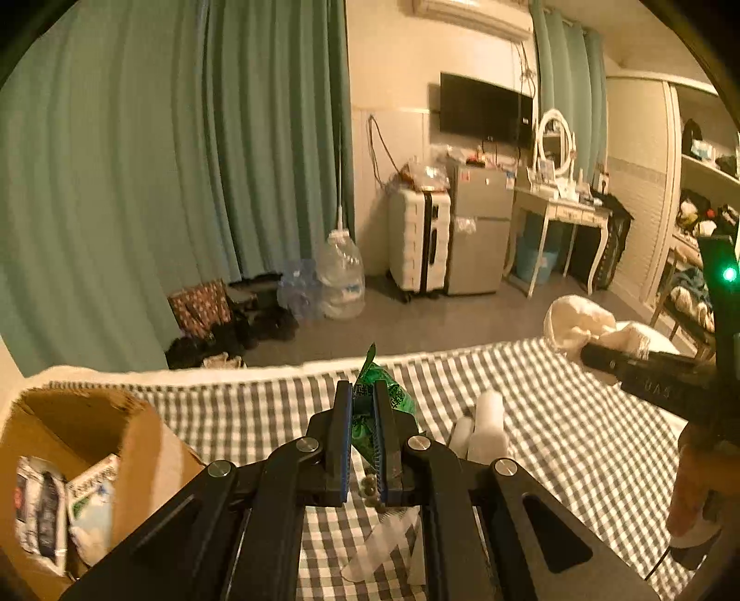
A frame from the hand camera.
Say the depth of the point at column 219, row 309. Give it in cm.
142.1cm.
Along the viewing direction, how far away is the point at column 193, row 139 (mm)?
1219mm.
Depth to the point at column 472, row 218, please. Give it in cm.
142.9cm.
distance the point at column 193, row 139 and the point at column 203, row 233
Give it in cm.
60.3cm.
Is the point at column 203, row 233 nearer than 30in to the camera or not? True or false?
False.
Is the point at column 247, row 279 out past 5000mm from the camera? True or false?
False.
